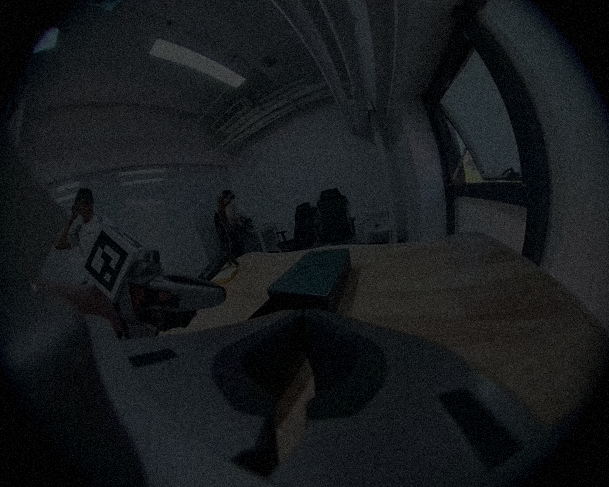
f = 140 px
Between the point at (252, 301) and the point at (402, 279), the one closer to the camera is the point at (402, 279).
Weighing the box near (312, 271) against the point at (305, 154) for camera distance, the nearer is the box near (312, 271).
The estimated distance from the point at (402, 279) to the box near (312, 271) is 0.8 ft.
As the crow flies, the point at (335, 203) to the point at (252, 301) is 7.3 ft.
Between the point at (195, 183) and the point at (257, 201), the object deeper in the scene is the point at (257, 201).
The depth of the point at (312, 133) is 7.4 ft.
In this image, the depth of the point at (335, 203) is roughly 7.7 ft.
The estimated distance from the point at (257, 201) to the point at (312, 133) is 6.0 ft.
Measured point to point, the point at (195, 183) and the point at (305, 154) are 7.3 ft apart.
